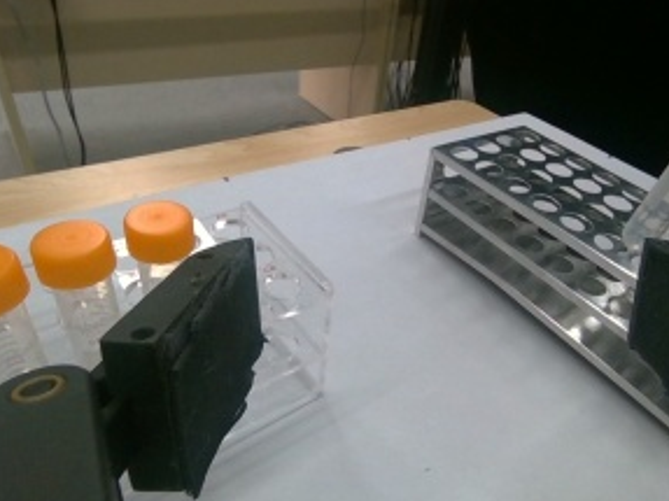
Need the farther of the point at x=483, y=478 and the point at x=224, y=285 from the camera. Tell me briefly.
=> The point at x=483, y=478 is the more distant one.
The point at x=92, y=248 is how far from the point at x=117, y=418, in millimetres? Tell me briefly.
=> It's about 101 mm.
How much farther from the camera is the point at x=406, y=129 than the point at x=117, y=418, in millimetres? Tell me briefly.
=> Roughly 525 mm.
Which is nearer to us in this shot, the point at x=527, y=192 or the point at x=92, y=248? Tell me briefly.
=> The point at x=92, y=248 is in front.
